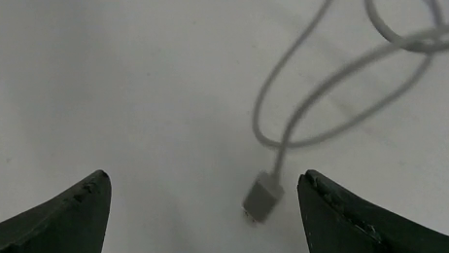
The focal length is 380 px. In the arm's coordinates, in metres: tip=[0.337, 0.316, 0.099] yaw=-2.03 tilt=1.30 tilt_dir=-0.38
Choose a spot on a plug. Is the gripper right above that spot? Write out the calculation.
Plug: at (266, 192)
Where the gripper would land: (254, 230)
Gap right in the picture ≈ 0.010 m
Gap up in the picture ≈ 0.024 m
Picture right, in the arm's axes = (cos(yaw), sin(yaw)) = (cos(-2.03), sin(-2.03)) = (-0.443, -0.896)
Picture up, in the arm's axes = (-sin(yaw), cos(yaw)) = (0.896, -0.443)
Move = gap right × picture right + gap up × picture up = 0.010 × (-0.443, -0.896) + 0.024 × (0.896, -0.443) = (0.017, -0.020) m
New position = tip + move = (0.337, 0.316) + (0.017, -0.020) = (0.354, 0.296) m
Distance to move = √(0.017² + (-0.020)²) = 0.026 m
Lined up (within 0.02 m)? 0.026 ≥ 0.02, so no
